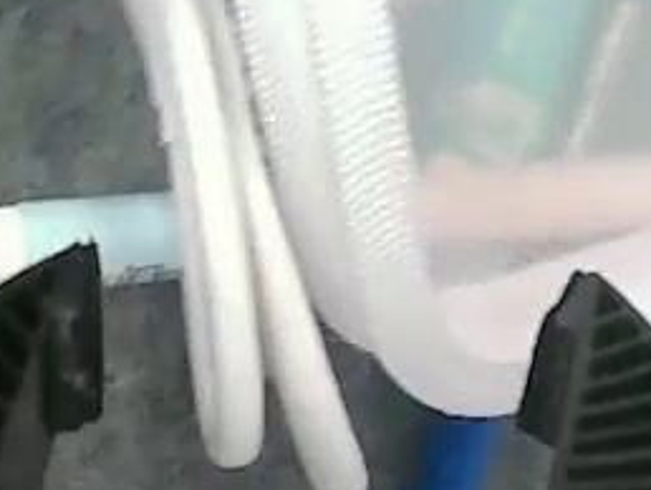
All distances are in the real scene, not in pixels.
A straight line from point 468,188 to point 624,342 would be 8.2 cm long.
Depth-wise, of point 485,268 and point 54,410, the nearer is point 54,410.
Measured in 3D, the distance from the blue pen located at 445,486 to the green-and-white glue stick located at 503,3 is 8.3 cm.
The range from the camera to the blue pen located at 445,486 is 20.6 cm.
